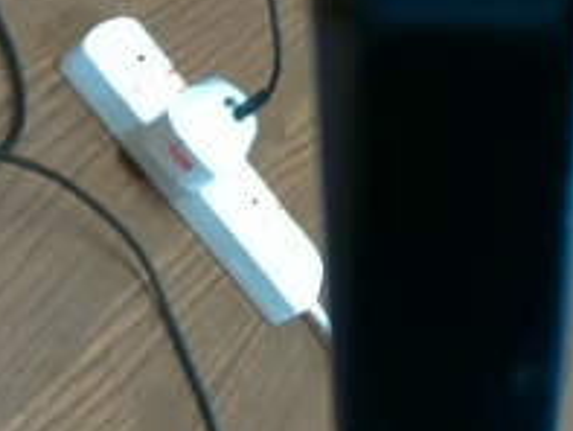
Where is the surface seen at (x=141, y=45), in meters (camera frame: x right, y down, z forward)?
(-0.082, -0.099, 0.591)

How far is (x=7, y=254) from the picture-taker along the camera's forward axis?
487 millimetres

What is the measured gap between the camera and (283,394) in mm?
590

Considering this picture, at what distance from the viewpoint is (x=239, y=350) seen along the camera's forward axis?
0.58 meters

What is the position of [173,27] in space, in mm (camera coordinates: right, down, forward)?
(-72, -124, 669)

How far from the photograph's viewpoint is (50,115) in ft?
1.80

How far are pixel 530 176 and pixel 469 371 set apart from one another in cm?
1.1

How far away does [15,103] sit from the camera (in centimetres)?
53.5

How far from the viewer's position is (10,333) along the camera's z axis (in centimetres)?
46.7

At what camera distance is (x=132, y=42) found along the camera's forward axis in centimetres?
58.8

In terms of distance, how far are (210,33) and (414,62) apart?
67.0cm

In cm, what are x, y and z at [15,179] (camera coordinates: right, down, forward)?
(-13.3, -1.7, 51.2)

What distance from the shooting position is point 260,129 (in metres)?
0.69

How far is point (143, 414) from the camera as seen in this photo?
1.649ft
